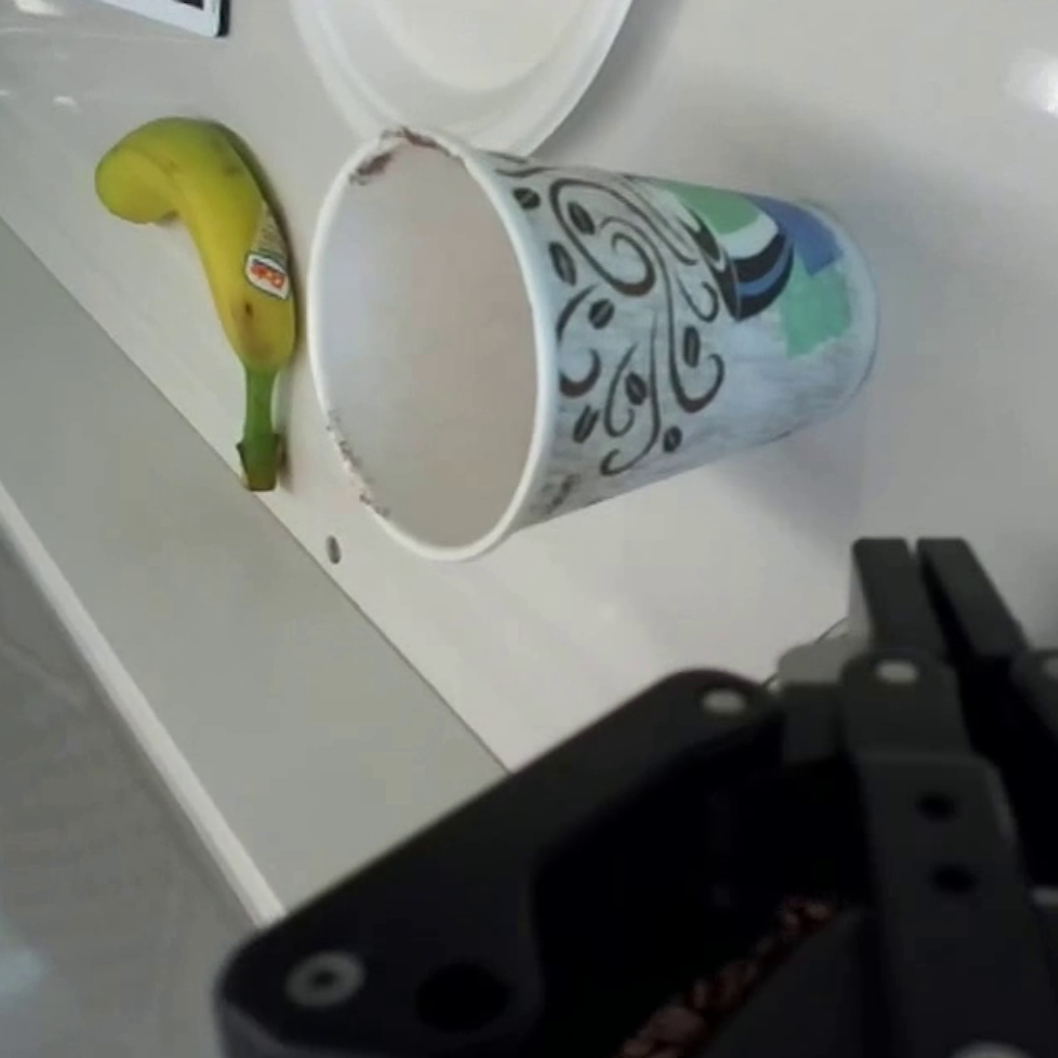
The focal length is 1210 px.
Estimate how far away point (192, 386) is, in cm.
61.7
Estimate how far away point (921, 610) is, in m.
0.144
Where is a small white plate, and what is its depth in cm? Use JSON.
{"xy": [459, 0], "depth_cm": 40.1}
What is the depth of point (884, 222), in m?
0.295
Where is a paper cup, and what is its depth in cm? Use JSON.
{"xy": [585, 323], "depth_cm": 22.2}
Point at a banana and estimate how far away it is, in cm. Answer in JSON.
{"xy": [173, 171], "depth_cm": 51.9}
